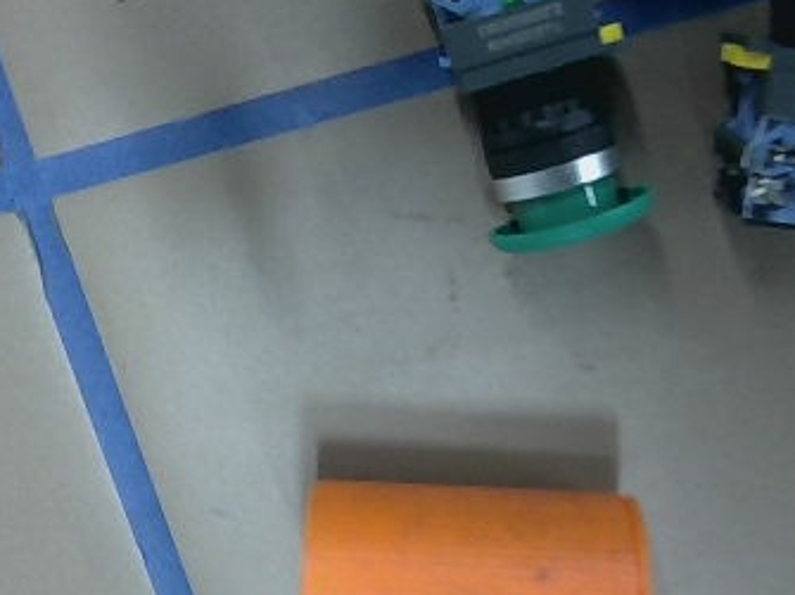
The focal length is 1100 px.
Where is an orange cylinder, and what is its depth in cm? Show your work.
Position in the image: (504, 584)
Endpoints: (305, 575), (651, 591)
Span in the image = sqrt((651 - 305)**2 + (591 - 575)**2) = 346 px
Real span ~ 7.9 cm
Distance = focal length * real span / span in the image = 1100 * 7.9 / 346 = 25.1 cm
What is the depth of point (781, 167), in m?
0.240
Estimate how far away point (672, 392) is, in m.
0.281
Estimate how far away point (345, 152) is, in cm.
26.9
